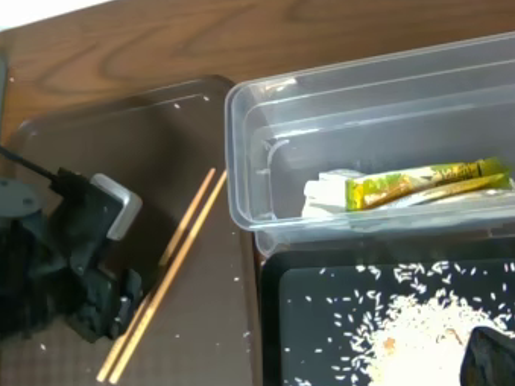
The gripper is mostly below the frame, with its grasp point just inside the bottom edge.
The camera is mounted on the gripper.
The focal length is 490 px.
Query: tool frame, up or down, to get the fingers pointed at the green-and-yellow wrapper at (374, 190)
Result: down
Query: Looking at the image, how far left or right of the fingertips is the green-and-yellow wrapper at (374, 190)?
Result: right: 13.8 centimetres
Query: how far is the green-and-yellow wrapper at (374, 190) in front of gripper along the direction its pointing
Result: about 31.8 centimetres
